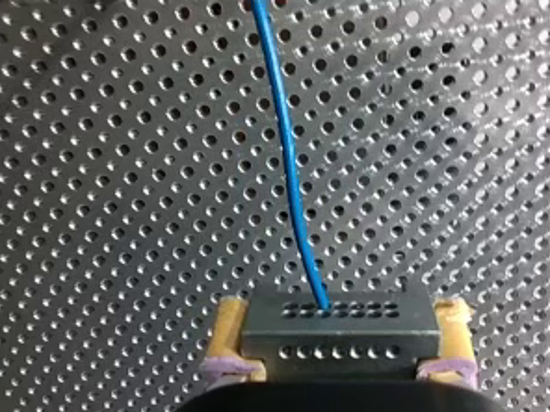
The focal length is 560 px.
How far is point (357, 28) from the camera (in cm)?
34.7
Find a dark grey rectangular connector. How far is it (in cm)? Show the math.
Pixel: (366, 338)
Endpoints: (242, 334), (439, 332)
Apparent span = sqrt((439 - 242)^2 + (334 - 332)^2) = 197 px
Actual span ≈ 3.9 cm
Distance = focal length * actual span / apparent span = 560 * 3.9 / 197 = 11.1 cm
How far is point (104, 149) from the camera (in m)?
0.38
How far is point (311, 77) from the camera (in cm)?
35.9
